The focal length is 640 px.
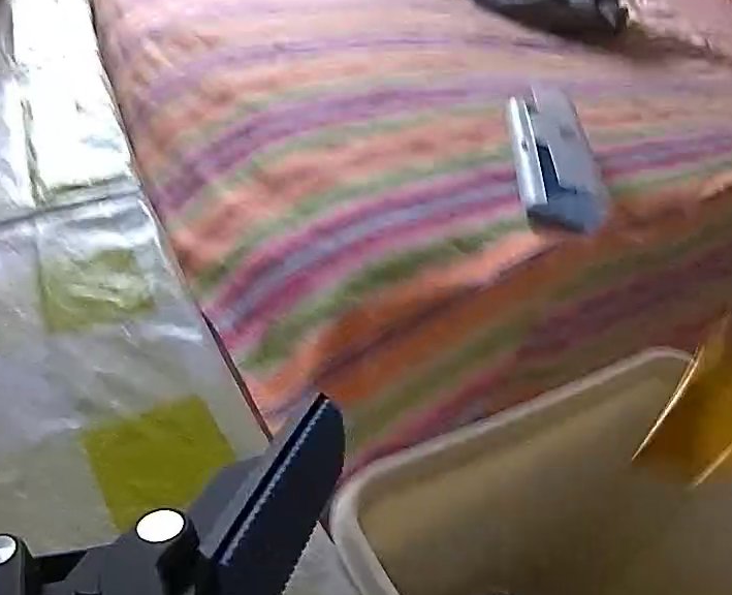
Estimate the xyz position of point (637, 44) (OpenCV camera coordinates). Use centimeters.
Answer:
(40.6, -39.0, 85.4)

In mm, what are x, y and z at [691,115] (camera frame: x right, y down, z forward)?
(366, -208, 634)

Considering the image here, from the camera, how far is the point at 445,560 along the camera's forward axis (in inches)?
11.00

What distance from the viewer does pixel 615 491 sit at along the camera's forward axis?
1.067 feet

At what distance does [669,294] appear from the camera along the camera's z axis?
455mm

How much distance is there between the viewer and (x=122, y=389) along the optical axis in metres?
0.259

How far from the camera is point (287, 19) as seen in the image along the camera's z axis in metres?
0.638

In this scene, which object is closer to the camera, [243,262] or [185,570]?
[185,570]

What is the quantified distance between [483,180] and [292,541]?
1.152 feet

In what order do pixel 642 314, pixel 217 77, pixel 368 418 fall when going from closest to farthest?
1. pixel 368 418
2. pixel 642 314
3. pixel 217 77

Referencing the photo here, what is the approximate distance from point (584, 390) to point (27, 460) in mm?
246

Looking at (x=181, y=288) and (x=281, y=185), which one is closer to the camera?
(x=181, y=288)

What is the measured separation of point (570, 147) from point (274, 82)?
249 mm

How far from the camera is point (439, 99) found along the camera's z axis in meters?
0.510

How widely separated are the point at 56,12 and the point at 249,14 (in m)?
0.232

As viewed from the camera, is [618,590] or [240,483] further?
[618,590]

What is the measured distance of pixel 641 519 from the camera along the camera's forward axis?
0.333m

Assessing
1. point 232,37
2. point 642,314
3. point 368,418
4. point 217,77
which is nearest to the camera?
point 368,418

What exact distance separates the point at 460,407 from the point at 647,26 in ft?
3.317

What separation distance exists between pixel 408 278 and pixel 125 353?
0.152m

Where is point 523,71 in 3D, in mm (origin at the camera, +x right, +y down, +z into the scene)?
(161, -238, 624)

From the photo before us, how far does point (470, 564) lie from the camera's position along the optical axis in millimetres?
295

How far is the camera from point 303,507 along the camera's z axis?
10.6cm
